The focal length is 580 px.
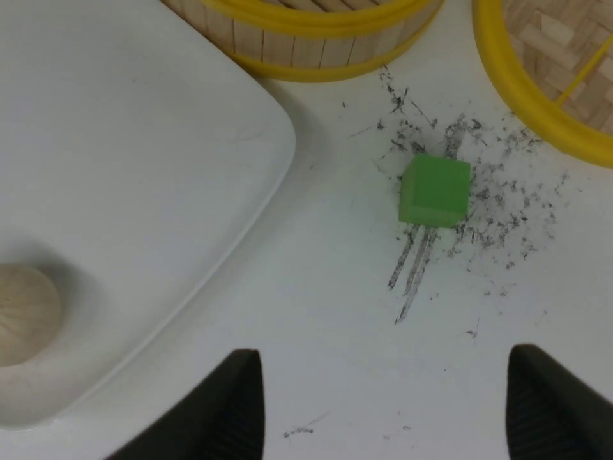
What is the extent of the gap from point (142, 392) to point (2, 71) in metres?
0.21

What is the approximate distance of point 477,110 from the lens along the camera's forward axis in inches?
15.76

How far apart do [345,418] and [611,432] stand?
27.2 centimetres

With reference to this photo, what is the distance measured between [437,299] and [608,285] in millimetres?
121

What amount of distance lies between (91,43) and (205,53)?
0.237 feet

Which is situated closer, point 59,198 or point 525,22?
point 59,198

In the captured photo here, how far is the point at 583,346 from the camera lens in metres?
0.36

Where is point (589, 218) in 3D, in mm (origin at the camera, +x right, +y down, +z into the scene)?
(196, -8, 386)

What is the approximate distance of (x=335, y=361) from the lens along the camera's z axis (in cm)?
34.5

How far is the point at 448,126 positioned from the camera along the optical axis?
39.5 cm

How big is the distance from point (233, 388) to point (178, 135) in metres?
0.29

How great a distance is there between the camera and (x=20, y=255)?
341 mm

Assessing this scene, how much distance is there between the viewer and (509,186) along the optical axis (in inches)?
15.24

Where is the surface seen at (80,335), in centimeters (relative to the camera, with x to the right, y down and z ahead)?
(-12.4, 5.8, 33.2)

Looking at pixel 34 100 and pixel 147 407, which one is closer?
pixel 147 407

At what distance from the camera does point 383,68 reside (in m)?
0.40

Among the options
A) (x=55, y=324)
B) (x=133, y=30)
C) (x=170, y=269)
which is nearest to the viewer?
(x=55, y=324)

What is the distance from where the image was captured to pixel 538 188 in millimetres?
389

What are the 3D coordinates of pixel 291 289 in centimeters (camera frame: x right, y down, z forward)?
(-0.9, 3.6, 35.4)

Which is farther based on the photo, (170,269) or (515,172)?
(515,172)

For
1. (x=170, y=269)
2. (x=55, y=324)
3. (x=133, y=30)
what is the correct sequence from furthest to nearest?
(x=133, y=30) > (x=170, y=269) > (x=55, y=324)

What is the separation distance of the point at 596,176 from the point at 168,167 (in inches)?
11.41

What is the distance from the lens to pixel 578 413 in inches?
3.28
